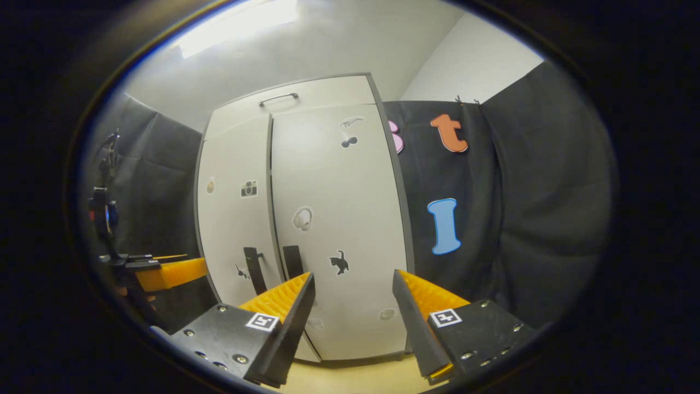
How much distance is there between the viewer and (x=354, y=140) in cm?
35.1

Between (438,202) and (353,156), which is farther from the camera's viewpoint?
(438,202)

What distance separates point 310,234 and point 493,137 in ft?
3.263

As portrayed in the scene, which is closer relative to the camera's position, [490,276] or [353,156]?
[353,156]

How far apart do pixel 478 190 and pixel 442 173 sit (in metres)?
0.208

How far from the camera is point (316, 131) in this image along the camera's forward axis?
349 millimetres

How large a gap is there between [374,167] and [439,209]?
0.542m

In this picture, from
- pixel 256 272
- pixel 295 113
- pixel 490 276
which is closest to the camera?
pixel 256 272

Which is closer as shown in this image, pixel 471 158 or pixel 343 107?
pixel 343 107

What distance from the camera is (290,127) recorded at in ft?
1.138

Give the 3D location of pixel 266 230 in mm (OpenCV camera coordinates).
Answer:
(-151, 58, 284)

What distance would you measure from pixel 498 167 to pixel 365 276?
0.859m

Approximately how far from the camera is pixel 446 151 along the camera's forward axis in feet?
2.407

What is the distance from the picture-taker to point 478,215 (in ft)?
2.181

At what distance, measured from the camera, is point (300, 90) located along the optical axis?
1.225 ft

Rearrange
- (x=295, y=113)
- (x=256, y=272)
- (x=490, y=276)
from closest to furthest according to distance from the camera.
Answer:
(x=256, y=272), (x=295, y=113), (x=490, y=276)

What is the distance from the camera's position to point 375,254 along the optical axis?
325 millimetres

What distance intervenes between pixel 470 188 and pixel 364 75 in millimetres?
697

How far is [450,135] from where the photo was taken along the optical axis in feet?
2.391

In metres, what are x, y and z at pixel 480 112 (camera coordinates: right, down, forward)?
(0.742, -0.579, 0.680)

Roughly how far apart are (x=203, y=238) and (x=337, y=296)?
1.051 ft

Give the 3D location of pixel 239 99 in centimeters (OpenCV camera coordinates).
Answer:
(-33.0, -33.8, 35.5)

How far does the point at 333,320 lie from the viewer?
304 millimetres
